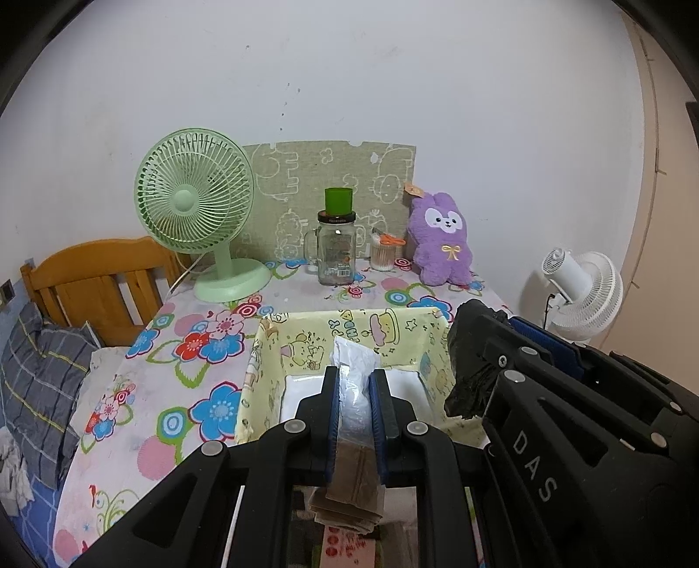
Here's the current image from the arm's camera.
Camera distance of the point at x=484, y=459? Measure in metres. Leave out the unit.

0.061

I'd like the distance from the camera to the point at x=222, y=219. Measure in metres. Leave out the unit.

0.374

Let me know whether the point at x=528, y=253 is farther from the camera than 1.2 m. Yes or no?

No

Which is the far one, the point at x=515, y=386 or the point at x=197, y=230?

point at x=197, y=230

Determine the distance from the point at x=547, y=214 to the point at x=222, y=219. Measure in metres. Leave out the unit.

0.864

